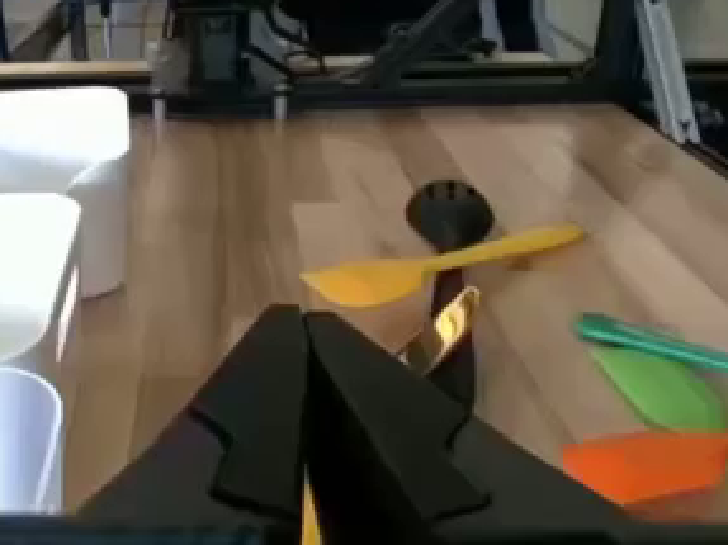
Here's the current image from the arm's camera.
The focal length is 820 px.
Tell me whether the surface at [622, 275] is closer to the camera than the surface at [435, 150]. Answer yes or no.
yes
I need to know which of the surface at [262, 105] and the surface at [237, 178] is farther from the camera. Tell me briefly.
The surface at [262, 105], by depth.
From the camera, how far is the surface at [620, 79]? Tell me briefly.
About 80.1cm.
Hey, which is nearer the camera, the surface at [46, 442] or the surface at [300, 234]? Answer in a sentence.
The surface at [46, 442] is closest.
distance from the surface at [435, 150] to the surface at [237, 178]? Tell me briefly.
roughly 16.6cm
